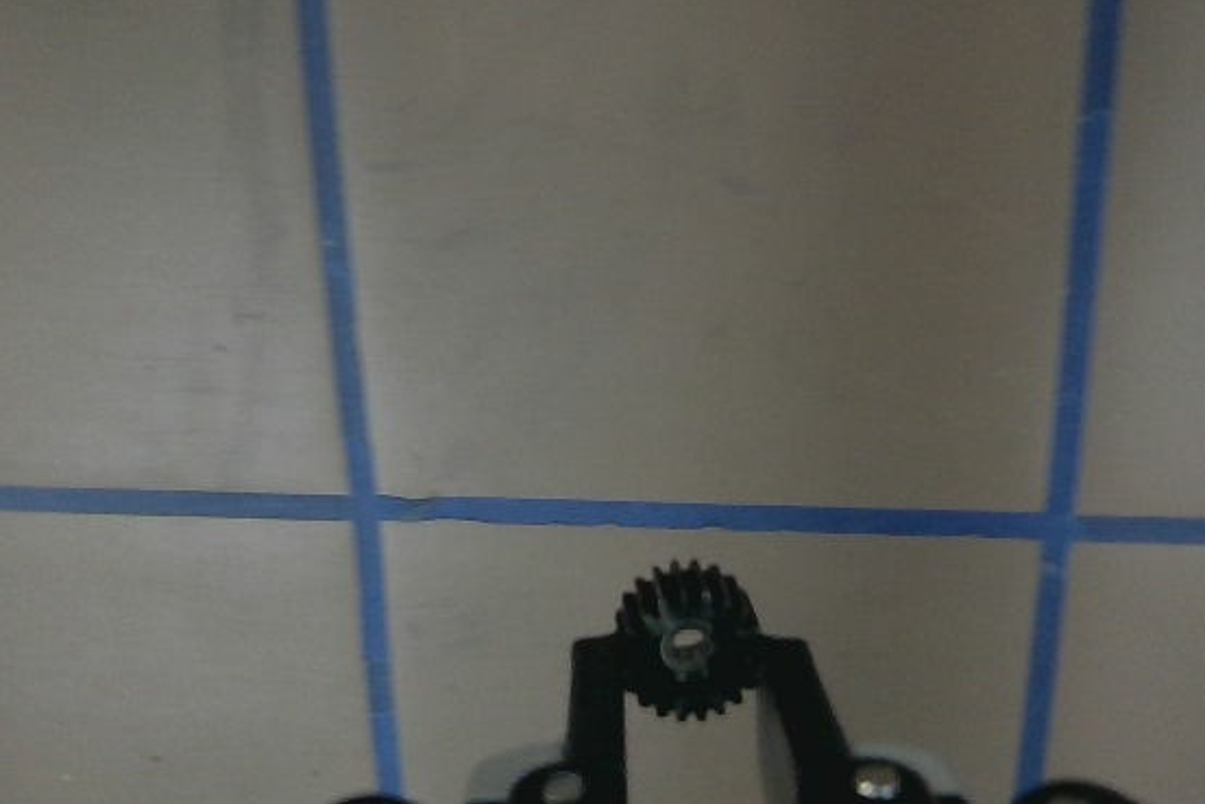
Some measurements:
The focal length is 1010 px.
How wide is the small black toothed bearing gear where the fingers would close on it in cm? Digits only. 2.3
